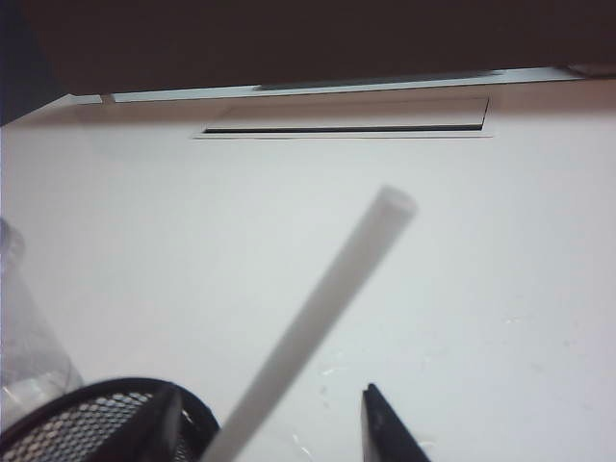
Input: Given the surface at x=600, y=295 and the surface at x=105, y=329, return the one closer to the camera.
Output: Of the two, the surface at x=600, y=295 and the surface at x=105, y=329, the one nearest the camera is the surface at x=600, y=295.
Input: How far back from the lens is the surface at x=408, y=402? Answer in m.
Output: Looking through the camera, the surface at x=408, y=402 is about 0.232 m away.
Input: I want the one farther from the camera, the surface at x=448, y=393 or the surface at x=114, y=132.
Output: Of the surface at x=448, y=393 and the surface at x=114, y=132, the more distant from the viewpoint is the surface at x=114, y=132.
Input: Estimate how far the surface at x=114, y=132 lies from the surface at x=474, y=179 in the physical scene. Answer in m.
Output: The distance from the surface at x=474, y=179 to the surface at x=114, y=132 is 0.563 m.
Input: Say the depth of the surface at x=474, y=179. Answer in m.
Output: The surface at x=474, y=179 lies at roughly 0.396 m from the camera.
